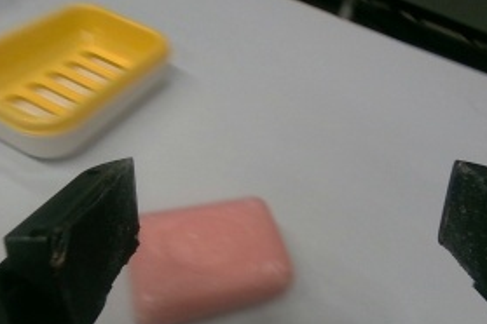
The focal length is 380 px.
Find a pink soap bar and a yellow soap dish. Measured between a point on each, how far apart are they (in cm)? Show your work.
Pink soap bar: at (208, 265), depth ≈ 17.5 cm
Yellow soap dish: at (42, 86), depth ≈ 26.3 cm
Difference across the image ≈ 16.1 cm
Depth difference = 26.3 − 17.5 = 8.8 cm
Total distance = √(difference across the image² + depth difference²) = √(16.1² + 8.8²) = 18.3 cm
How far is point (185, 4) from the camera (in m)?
0.402
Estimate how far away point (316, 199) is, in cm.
25.1
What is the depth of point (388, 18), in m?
1.897
